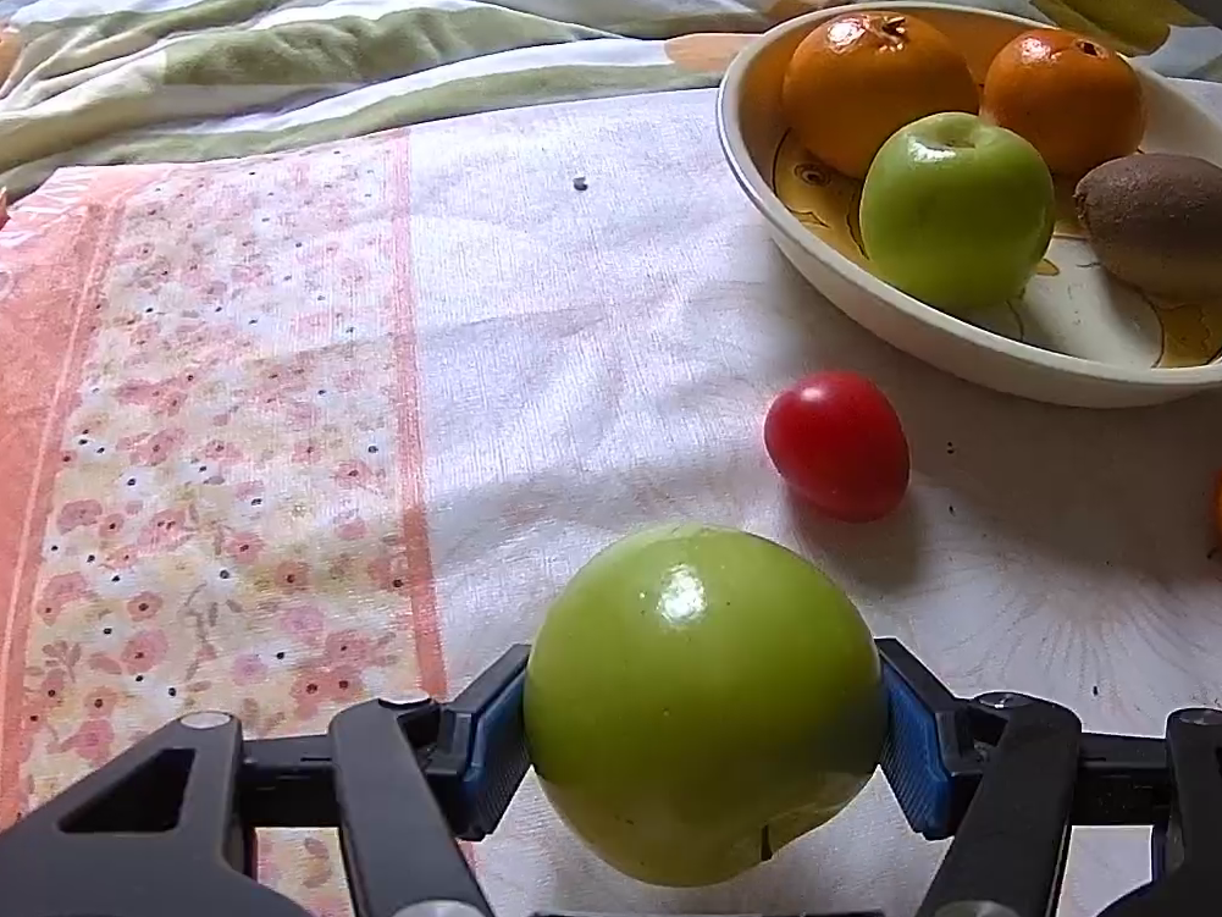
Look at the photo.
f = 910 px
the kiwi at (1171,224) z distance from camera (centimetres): 24.3
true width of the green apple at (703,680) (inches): 2.0
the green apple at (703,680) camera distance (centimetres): 11.3
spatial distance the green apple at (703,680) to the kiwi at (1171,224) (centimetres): 21.5
